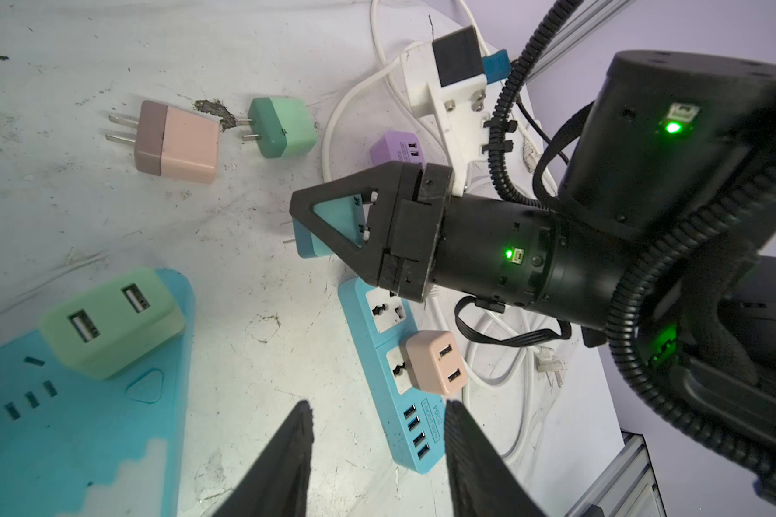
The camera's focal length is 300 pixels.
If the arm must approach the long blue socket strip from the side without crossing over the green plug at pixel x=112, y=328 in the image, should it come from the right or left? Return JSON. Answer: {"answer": "right"}
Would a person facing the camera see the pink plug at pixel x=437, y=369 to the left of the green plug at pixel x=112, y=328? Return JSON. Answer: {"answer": "yes"}
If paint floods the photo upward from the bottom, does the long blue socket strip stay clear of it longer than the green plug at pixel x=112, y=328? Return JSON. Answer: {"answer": "no"}
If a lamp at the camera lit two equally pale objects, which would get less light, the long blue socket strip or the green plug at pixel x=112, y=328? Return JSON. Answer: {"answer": "the long blue socket strip"}
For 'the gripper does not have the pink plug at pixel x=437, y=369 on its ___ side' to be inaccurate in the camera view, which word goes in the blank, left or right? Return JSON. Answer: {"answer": "right"}
